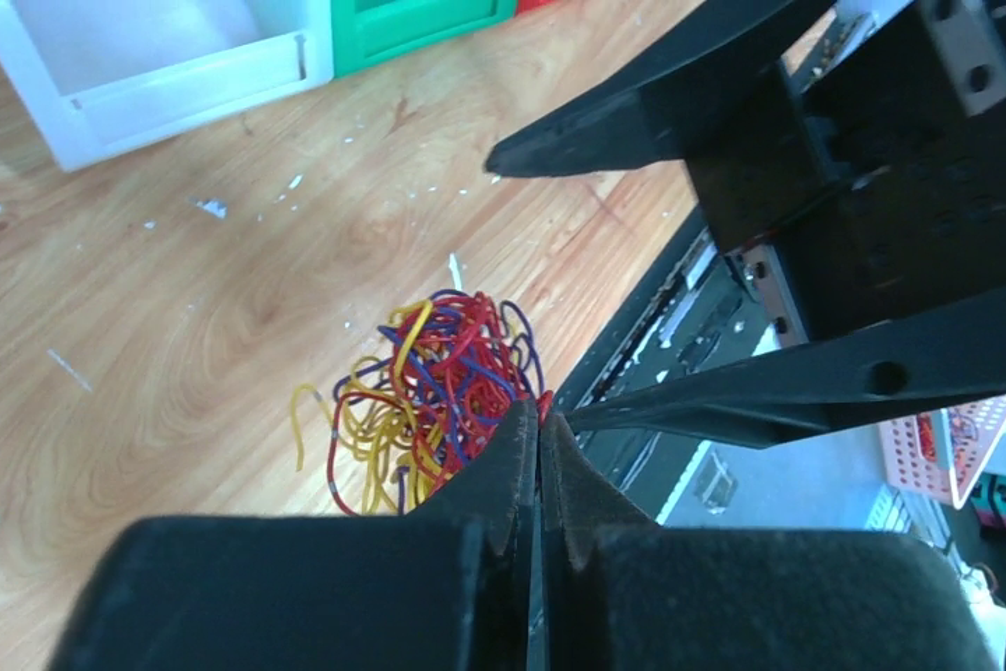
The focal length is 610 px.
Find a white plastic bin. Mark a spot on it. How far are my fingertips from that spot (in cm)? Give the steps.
Where the fingertips would meet: pixel (537, 417), depth ≈ 14.9 cm
White plastic bin: pixel (206, 76), depth ≈ 24.5 cm
Forward = object depth - fingertip depth = 24.5 - 14.9 = 9.6 cm
Right of the fingertips ≈ -13.7 cm
Down from the fingertips ≈ -12.8 cm
Distance = sqrt(forward^2 + right^2 + down^2) = sqrt(9.6^2 + (-13.7)^2 + (-12.8)^2) = 21.1 cm
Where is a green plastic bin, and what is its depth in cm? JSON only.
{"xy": [383, 28], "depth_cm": 29.2}
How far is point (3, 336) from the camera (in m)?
0.24
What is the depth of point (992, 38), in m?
0.14
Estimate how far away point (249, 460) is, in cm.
30.4
